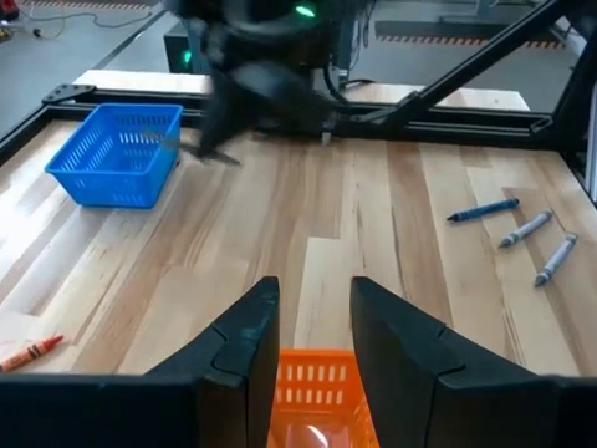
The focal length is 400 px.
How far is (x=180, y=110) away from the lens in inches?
19.65

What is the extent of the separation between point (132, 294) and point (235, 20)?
0.808 feet

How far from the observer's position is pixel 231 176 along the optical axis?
498mm

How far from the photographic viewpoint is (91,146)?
0.483 meters

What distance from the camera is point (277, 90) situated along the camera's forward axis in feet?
0.788

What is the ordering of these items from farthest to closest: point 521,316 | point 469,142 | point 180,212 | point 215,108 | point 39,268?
1. point 469,142
2. point 180,212
3. point 39,268
4. point 521,316
5. point 215,108

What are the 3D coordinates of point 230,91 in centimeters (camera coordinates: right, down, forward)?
(-5.0, -9.7, 29.4)

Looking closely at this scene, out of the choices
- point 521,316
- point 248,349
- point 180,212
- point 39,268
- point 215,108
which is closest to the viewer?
point 248,349

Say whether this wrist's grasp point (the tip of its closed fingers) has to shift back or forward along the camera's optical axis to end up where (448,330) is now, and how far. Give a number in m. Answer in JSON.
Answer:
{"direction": "back", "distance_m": 0.035}

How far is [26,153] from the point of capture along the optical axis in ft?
1.732

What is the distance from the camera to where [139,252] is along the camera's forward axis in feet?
1.309

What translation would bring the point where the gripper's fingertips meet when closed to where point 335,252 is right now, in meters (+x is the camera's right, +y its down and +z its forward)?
(0.030, 0.008, 0.295)

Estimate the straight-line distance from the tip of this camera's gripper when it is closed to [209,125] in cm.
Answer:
24.1

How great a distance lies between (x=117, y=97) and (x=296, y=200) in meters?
0.365

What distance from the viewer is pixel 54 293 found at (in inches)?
14.14

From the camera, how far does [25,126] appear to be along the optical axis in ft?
1.790

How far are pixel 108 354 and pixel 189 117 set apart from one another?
36.8 cm

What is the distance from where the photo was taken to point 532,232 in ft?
1.415

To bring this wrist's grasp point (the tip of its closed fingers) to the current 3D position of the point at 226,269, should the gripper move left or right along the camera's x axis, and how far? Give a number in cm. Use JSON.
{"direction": "left", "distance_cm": 7.5}

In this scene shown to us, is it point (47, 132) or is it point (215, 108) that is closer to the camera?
point (215, 108)

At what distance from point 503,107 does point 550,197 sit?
8.60 inches

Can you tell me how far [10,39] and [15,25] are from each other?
298 mm

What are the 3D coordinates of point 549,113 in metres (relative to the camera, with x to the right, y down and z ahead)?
(0.342, -0.150, 0.561)

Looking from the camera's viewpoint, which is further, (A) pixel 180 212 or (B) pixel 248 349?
(A) pixel 180 212

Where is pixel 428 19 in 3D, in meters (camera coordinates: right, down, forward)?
(1.160, -1.833, 3.648)

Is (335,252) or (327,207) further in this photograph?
(327,207)

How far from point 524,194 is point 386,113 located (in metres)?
0.198
